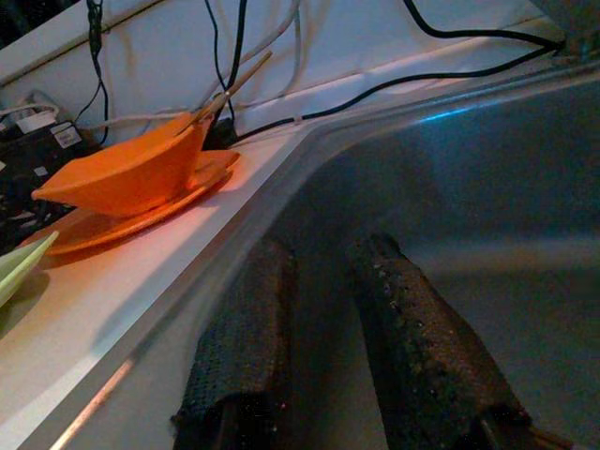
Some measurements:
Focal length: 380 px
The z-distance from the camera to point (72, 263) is 34 cm.
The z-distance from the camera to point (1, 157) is 57 cm.
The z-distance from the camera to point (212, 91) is 50 cm.
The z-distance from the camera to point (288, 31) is 44 cm.
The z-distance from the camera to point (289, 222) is 29 cm.
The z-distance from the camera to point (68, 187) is 30 cm.
